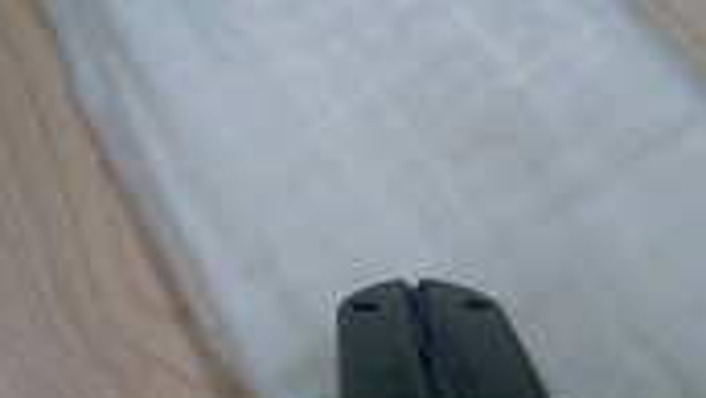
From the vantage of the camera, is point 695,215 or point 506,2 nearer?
point 695,215

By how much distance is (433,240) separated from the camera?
0.122 m

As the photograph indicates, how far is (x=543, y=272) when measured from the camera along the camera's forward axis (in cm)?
11.8

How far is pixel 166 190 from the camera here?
0.133 metres

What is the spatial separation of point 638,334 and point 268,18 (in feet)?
0.250

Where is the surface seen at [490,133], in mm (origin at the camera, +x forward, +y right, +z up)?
(135, 20, 9)

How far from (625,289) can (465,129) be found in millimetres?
33

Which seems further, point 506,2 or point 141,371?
point 506,2

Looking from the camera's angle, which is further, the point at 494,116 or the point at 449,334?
the point at 494,116

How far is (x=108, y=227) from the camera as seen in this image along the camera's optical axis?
0.428 ft

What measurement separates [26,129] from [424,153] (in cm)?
6.2

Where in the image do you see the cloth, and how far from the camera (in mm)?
[453, 63], 141 mm

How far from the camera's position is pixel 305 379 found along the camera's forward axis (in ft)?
0.355

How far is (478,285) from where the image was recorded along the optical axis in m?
0.113

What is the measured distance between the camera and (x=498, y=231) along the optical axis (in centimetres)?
12.4

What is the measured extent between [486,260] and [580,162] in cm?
2.3

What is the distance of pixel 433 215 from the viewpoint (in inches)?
5.06

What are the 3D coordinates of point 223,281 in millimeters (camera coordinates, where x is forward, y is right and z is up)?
(125, -18, -12)
